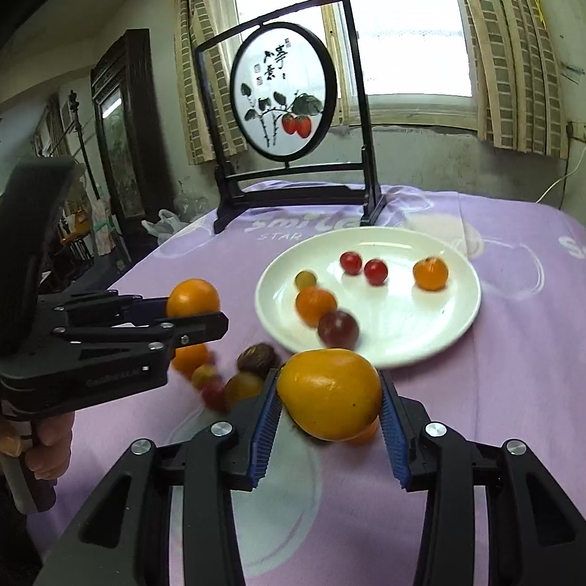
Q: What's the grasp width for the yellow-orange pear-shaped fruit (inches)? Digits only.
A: 1.5
